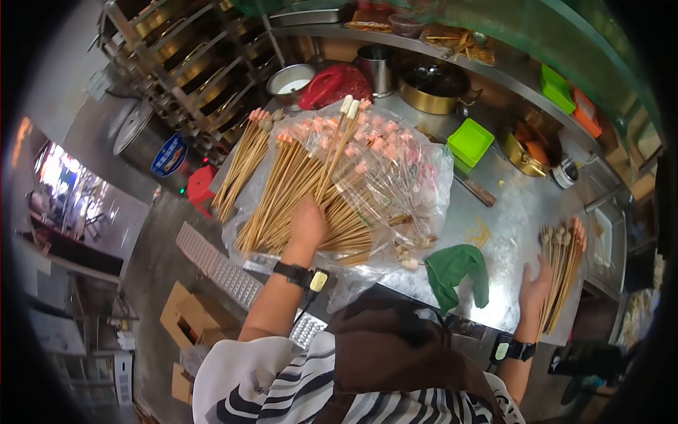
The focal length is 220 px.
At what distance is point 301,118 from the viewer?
0.511 meters

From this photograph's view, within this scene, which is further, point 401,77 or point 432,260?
point 401,77

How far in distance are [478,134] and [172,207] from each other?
239.9 cm

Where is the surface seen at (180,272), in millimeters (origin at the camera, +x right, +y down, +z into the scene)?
(-1435, 602, 1483)

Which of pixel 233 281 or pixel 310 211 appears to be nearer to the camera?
pixel 310 211

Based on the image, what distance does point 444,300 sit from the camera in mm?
471

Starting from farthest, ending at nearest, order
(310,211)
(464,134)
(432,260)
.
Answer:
1. (464,134)
2. (432,260)
3. (310,211)

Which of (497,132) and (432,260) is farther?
(497,132)

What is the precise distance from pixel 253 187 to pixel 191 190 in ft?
3.840

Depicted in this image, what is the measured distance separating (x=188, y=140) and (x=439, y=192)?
168.1 cm

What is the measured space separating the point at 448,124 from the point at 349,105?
486mm

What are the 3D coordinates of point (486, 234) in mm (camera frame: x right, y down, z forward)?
(413, 83, 513)

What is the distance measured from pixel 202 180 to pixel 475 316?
1.749 meters

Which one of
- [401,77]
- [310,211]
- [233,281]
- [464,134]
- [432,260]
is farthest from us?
[233,281]

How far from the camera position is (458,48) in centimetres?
36.1

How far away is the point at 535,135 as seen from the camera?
1.826 ft

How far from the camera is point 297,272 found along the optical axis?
1.212ft

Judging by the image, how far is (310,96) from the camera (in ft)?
2.196

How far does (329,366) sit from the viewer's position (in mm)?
199

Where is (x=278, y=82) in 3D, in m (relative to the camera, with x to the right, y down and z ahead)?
(-0.249, -0.488, 0.745)

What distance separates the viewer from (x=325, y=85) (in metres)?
0.651

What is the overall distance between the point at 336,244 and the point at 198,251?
5.162 feet

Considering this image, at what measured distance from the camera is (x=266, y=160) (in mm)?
614
